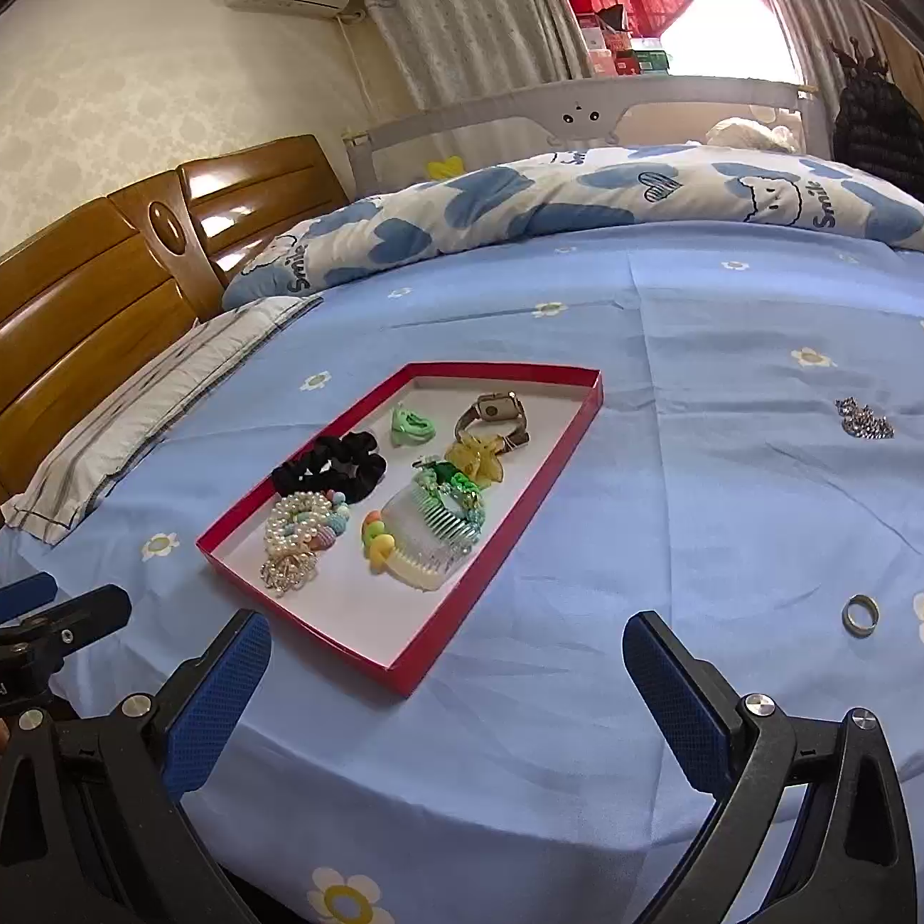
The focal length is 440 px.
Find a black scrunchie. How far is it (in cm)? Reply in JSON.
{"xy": [349, 466], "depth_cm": 33.0}
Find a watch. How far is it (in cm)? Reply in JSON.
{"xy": [503, 406], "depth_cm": 35.4}
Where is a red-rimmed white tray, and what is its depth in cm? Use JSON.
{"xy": [389, 627], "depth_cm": 23.0}
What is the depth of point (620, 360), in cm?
37.8
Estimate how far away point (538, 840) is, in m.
0.121
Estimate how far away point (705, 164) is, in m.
0.648
